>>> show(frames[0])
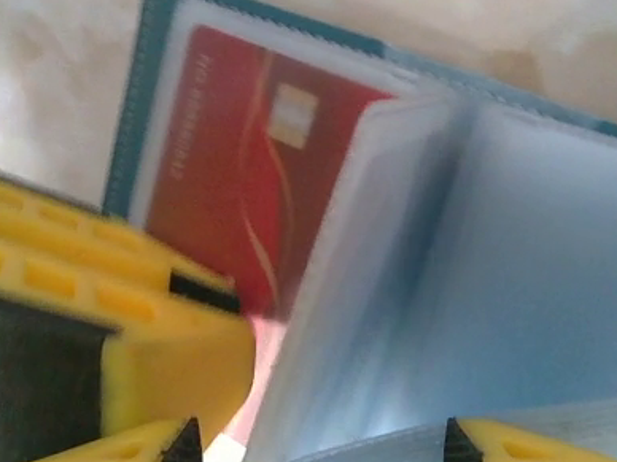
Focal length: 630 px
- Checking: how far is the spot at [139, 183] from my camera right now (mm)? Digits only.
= 142
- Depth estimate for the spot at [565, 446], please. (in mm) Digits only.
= 78
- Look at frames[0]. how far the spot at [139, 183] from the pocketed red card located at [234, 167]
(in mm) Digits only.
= 27
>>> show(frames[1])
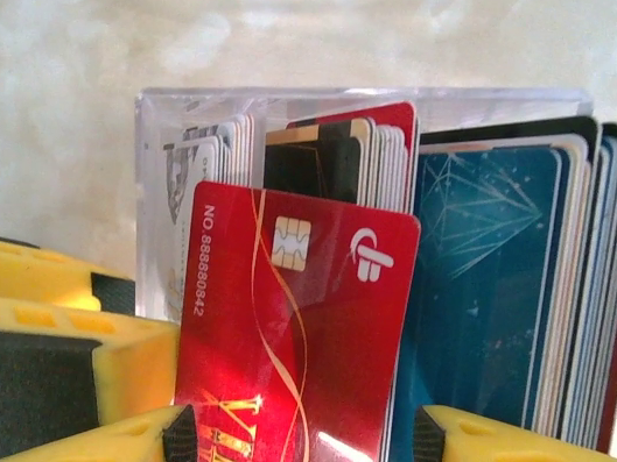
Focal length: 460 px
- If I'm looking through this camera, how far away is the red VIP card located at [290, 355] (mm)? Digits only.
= 100
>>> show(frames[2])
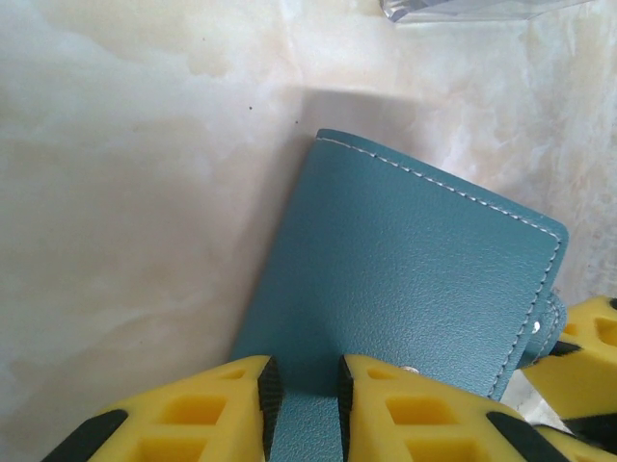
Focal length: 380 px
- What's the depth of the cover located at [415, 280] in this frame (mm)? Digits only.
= 93
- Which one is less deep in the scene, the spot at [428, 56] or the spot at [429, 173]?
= spot at [429, 173]
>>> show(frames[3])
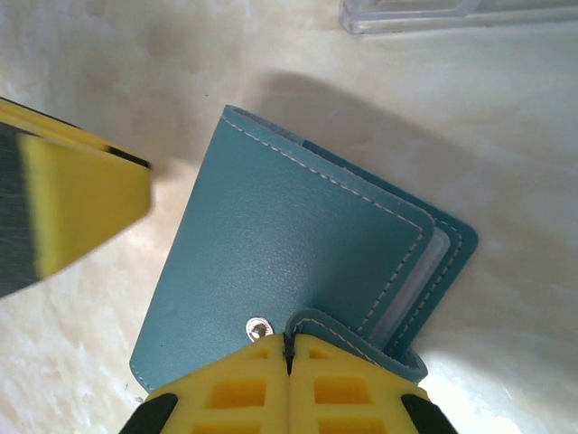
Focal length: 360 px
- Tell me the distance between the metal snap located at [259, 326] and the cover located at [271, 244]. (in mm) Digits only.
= 25
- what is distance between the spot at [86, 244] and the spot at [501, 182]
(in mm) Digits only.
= 112
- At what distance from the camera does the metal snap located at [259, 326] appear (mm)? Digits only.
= 103
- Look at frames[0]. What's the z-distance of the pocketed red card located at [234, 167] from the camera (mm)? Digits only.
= 129
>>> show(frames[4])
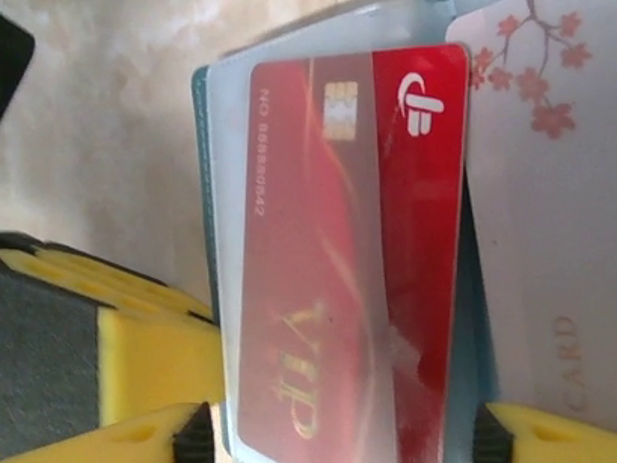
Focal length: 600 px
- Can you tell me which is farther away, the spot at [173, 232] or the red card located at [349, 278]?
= spot at [173, 232]
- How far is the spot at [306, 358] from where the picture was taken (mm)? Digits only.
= 121
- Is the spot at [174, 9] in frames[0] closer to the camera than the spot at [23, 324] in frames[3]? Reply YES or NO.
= YES
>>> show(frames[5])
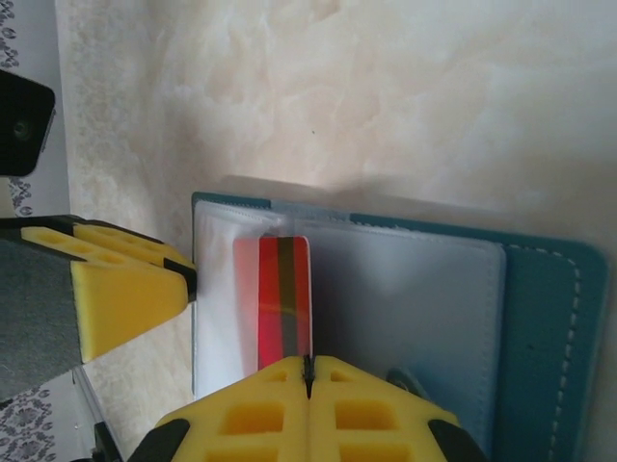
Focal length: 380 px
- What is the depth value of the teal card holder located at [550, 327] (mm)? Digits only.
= 73
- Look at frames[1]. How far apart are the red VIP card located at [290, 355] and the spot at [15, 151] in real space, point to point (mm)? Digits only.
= 136
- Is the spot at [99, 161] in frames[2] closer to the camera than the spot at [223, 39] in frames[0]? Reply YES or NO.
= YES
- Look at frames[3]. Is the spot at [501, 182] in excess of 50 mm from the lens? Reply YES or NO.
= YES
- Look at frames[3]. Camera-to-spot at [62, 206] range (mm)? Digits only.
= 88
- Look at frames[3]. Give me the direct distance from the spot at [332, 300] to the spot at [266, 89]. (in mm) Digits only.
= 73
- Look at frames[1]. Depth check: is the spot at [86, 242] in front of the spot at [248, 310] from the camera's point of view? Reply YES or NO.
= NO
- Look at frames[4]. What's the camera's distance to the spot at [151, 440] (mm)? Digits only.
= 78
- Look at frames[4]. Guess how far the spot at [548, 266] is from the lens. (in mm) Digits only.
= 88
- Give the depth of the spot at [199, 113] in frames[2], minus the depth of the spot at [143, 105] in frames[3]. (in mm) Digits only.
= -61
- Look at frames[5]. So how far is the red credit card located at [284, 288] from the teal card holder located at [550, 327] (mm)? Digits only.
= 65
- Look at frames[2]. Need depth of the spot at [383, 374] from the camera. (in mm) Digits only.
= 79
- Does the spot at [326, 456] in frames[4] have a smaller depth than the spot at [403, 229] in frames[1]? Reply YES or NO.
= NO
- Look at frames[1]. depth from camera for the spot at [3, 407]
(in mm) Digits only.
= 76
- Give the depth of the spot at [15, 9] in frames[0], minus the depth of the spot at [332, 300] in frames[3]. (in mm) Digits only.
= 82
